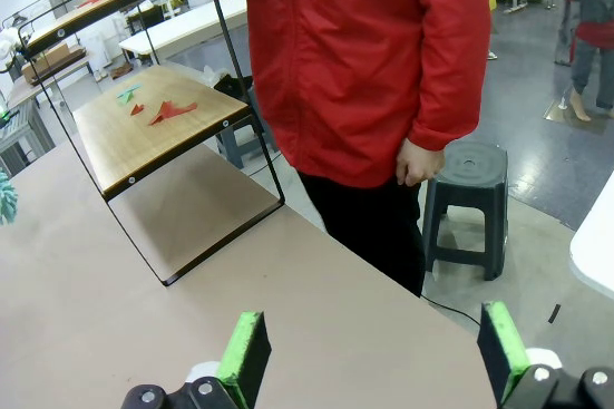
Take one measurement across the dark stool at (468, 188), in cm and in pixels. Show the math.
True size ~ 44.2 cm
Opposite edges: (461, 263), (474, 141)
Size in pixels = sqrt((474 - 461)**2 + (263 - 141)**2) = 123 px
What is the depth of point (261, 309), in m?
0.439
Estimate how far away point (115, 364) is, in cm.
39.6
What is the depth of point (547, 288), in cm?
131.1
